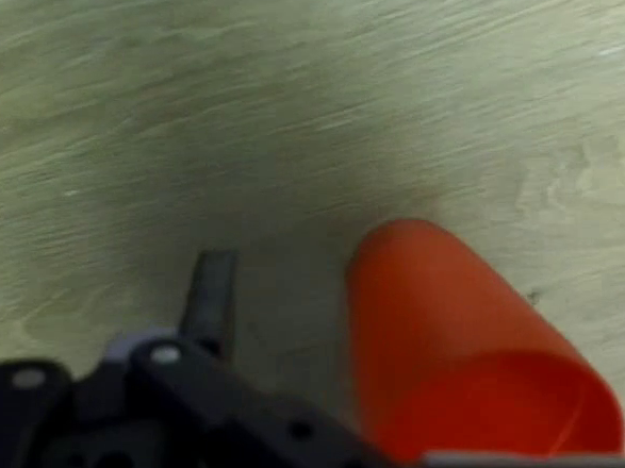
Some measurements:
depth reading for point 175,379:
4.3 inches
point 61,285 to point 355,311 straight line:
5.3 inches
relative depth point 356,236 wrt point 361,452:
10.5 inches
point 354,138 → point 356,236 length:
1.8 inches
Euclidean distance point 361,452 to point 175,379:
1.3 inches
depth at point 61,285:
13.8 inches
point 354,138 z-depth:
13.3 inches
